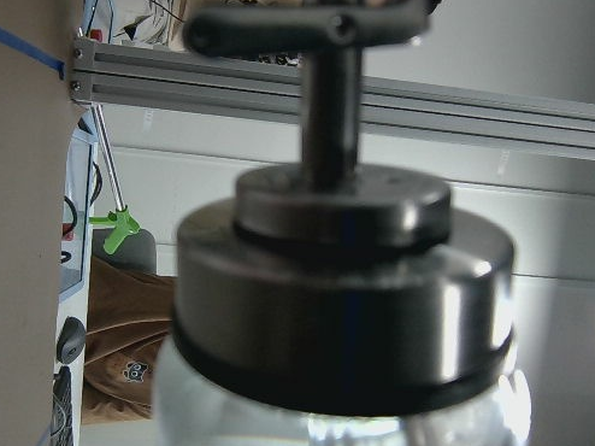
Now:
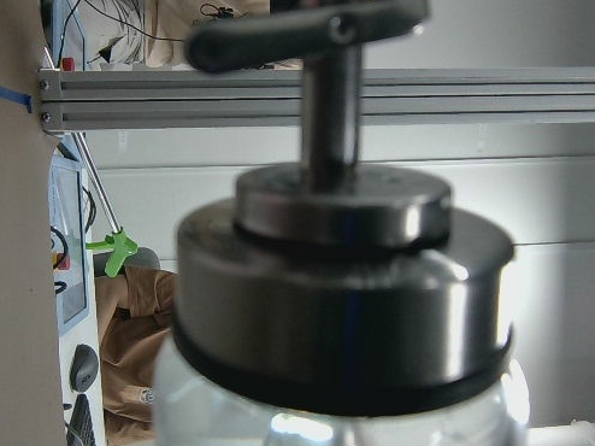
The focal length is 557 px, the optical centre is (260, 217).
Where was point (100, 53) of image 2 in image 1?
[125, 29]
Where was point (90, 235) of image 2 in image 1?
[93, 209]
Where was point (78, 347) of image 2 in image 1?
[68, 319]
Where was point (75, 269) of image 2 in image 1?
[76, 241]
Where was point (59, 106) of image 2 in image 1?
[90, 77]
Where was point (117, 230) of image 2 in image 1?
[121, 208]
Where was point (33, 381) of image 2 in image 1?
[30, 347]
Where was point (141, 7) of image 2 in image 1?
out of view
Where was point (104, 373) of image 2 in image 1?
[87, 348]
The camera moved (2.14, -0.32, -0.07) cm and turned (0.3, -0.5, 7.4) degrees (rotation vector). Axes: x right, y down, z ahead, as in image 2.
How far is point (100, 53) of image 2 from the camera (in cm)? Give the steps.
Match in image 1: (125, 29)
Lens distortion: small
With the camera's turn undone = (125, 29) rotated by (-0.3, 0.5, -7.4) degrees = (108, 51)
Parallax in x = 108 − 100 = 8 px, too small to triangulate
Depth by eye ≈ 148.5 cm
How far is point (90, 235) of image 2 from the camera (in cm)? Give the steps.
Match in image 1: (93, 209)
Lens distortion: small
With the camera's turn undone = (93, 209) rotated by (-0.3, 0.5, -7.4) degrees = (99, 233)
Parallax in x = 99 − 90 = 9 px, too small to triangulate
Depth by eye ≈ 127.2 cm
